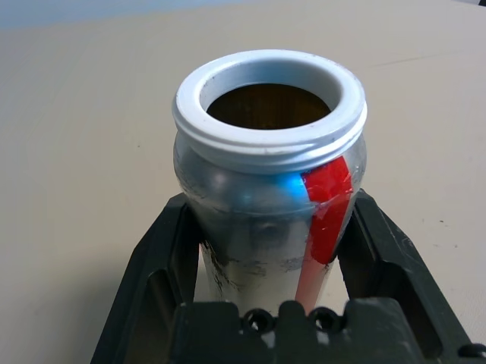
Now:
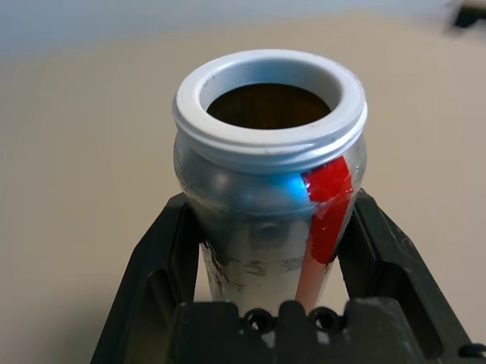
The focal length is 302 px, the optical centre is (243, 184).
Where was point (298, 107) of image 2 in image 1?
on the gripper
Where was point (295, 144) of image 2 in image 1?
moved
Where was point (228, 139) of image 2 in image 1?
moved
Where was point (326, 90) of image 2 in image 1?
on the gripper
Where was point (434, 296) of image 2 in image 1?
on the gripper
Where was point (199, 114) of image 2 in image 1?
on the gripper
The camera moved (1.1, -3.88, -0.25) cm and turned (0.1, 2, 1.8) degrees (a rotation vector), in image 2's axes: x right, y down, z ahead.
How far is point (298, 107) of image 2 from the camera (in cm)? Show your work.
Same point in image 1: it moves with the camera, so can't triangulate
Depth by eye ≈ 9.7 cm
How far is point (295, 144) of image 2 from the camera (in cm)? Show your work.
Same point in image 1: it moved, so can't triangulate
Depth by eye ≈ 6.5 cm
